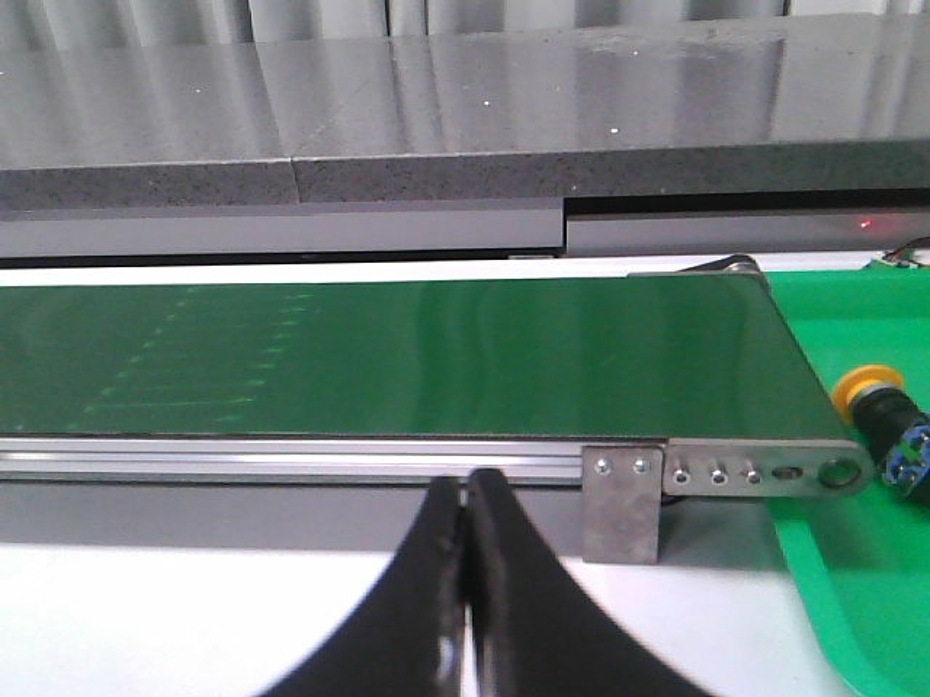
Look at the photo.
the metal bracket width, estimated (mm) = 33
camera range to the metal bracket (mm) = 301
